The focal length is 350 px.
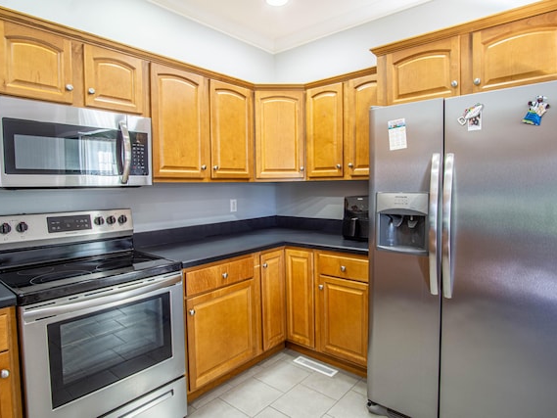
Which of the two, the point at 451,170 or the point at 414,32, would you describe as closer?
the point at 451,170

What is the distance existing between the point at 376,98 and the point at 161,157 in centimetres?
151

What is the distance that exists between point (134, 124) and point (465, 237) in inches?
74.0

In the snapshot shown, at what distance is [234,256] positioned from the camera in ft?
7.47

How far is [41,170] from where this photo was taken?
66.1 inches

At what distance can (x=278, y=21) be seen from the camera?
2.97m

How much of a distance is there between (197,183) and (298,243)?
942 mm

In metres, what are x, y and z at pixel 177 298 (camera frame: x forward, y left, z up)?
(1.93, 0.56, -0.49)

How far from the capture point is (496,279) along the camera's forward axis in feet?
5.32

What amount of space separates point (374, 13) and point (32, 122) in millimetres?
2489

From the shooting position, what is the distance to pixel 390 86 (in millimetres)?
2181

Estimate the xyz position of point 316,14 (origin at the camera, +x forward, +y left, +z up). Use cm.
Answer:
(285, -31, 160)

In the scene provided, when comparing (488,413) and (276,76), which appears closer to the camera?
(488,413)

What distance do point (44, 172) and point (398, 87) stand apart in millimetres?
2020

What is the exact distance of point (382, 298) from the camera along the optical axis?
6.44ft

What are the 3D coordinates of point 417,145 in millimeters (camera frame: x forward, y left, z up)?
(1797, -717, 329)

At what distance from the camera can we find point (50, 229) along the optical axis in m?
1.92

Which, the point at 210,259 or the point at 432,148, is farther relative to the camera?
the point at 210,259

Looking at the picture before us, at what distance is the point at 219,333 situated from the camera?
2208 millimetres

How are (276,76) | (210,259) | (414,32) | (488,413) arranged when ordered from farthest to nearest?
(276,76)
(414,32)
(210,259)
(488,413)

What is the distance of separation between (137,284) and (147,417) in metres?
0.71

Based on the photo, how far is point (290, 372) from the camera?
2485mm

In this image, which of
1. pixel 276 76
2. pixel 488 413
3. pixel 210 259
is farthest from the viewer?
pixel 276 76
